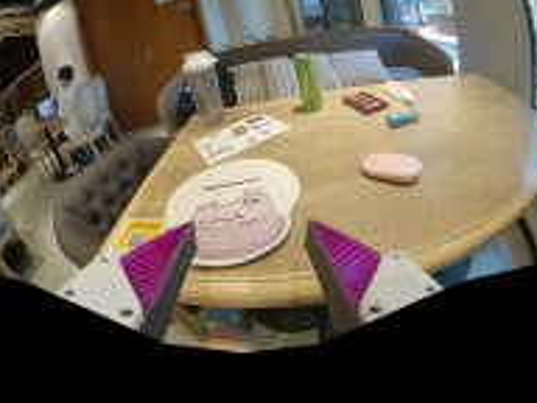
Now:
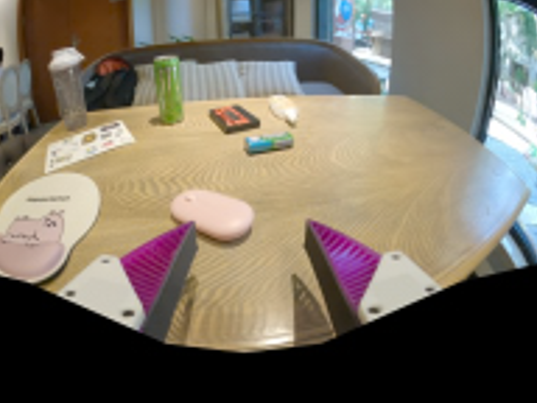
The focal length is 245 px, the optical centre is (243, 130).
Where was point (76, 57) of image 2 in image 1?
[210, 59]
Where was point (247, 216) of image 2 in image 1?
[418, 164]
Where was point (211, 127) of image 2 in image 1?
[349, 111]
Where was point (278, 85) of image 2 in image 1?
[369, 73]
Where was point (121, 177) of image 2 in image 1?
[300, 156]
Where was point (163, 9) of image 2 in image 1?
[235, 12]
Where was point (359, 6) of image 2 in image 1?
out of view
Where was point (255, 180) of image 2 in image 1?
[406, 144]
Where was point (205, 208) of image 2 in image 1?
[389, 163]
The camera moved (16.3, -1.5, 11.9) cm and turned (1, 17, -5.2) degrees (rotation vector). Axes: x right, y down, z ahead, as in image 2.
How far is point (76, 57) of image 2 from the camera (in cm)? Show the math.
In image 1: (210, 59)
Lens distortion: too large to triangulate
Depth ≈ 49.3 cm
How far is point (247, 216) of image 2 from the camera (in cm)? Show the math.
In image 1: (418, 164)
Lens distortion: too large to triangulate
Depth ≈ 25.9 cm
